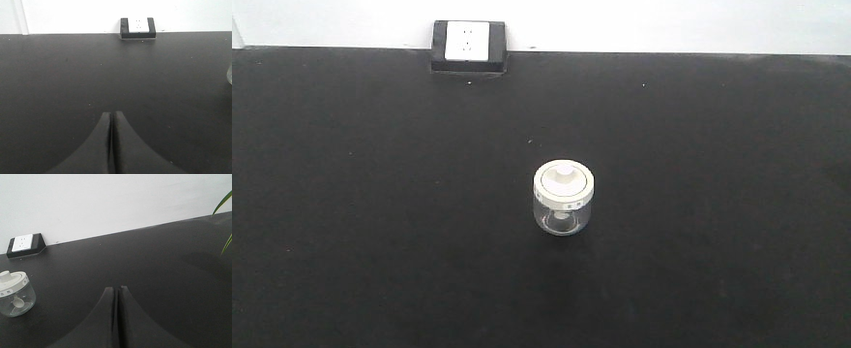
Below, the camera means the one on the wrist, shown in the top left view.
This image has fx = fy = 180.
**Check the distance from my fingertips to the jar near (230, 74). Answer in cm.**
42 cm.

